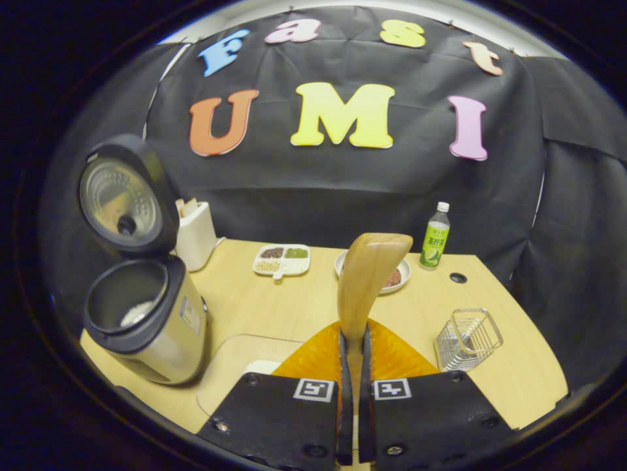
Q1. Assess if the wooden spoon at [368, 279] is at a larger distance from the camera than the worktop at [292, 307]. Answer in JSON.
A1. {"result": false}

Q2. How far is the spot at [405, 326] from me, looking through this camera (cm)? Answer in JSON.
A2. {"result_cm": 35.3}

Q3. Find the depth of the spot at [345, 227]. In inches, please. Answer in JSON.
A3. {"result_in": 30.4}

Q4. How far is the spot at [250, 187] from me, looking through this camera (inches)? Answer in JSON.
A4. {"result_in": 29.8}

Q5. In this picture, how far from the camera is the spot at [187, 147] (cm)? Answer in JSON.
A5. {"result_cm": 68.5}

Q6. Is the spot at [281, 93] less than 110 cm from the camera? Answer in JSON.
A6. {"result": true}

